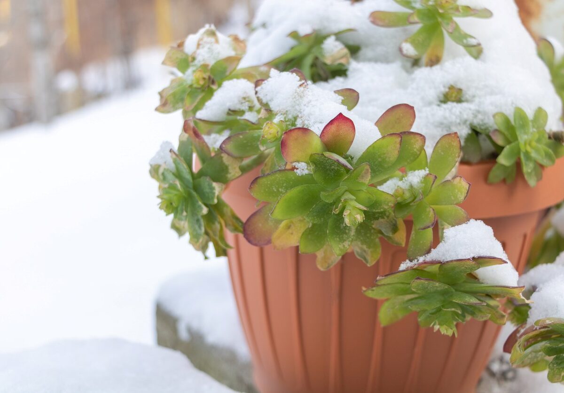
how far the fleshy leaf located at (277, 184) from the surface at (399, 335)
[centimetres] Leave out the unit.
18.3

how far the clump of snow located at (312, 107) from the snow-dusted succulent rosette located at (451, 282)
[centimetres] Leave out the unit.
13.8

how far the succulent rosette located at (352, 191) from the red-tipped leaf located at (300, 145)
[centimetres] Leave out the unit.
4.2

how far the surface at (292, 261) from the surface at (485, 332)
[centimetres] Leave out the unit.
16.5

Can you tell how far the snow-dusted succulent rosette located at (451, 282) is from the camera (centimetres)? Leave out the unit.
47.5

